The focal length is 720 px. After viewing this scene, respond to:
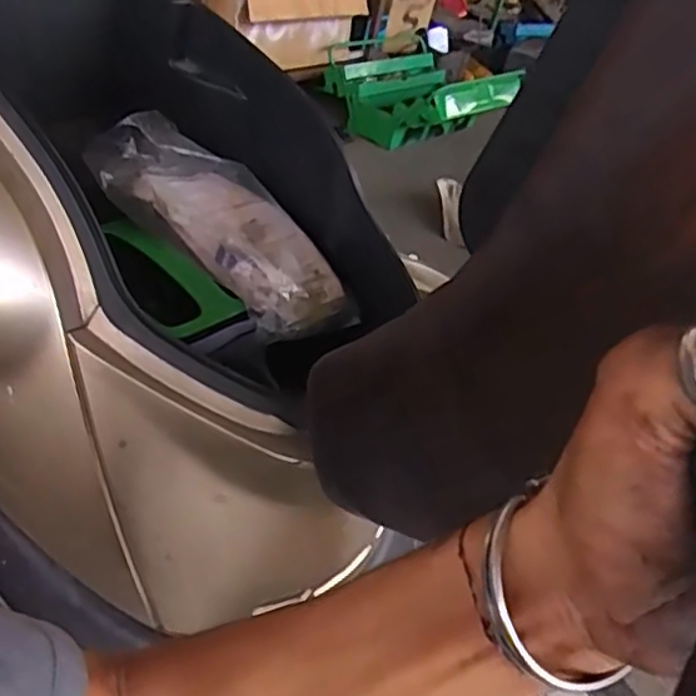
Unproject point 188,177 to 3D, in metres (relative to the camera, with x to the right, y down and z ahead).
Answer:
(-0.156, -0.167, 0.681)

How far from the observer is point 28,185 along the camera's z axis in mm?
472

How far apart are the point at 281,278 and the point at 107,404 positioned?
7.78 inches

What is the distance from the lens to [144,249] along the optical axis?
0.642m

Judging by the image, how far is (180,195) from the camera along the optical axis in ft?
2.188

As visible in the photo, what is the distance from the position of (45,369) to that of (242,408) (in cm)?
14.0

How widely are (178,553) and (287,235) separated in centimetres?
30.0

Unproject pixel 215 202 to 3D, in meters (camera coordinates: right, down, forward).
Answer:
(-0.128, -0.141, 0.678)

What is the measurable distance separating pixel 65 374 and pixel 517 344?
328 millimetres

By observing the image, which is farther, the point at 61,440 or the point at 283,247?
the point at 283,247

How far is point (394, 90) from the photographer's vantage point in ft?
8.870

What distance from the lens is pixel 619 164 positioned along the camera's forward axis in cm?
22.0

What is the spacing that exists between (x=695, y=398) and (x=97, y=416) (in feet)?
1.368

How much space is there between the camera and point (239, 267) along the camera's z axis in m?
0.614

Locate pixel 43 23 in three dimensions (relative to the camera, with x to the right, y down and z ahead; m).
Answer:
(-0.301, -0.322, 0.664)

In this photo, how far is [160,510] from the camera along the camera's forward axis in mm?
522

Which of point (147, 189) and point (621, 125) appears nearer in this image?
point (621, 125)

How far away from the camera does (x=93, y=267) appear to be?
0.481m

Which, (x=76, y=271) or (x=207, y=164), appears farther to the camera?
(x=207, y=164)

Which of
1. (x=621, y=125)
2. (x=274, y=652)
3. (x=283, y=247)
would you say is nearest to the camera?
(x=621, y=125)

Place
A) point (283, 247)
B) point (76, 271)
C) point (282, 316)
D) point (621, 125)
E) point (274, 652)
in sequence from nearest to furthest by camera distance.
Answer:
point (621, 125) < point (274, 652) < point (76, 271) < point (282, 316) < point (283, 247)

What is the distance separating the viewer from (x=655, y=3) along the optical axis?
199 millimetres

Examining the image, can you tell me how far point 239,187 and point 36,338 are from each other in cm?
28.9
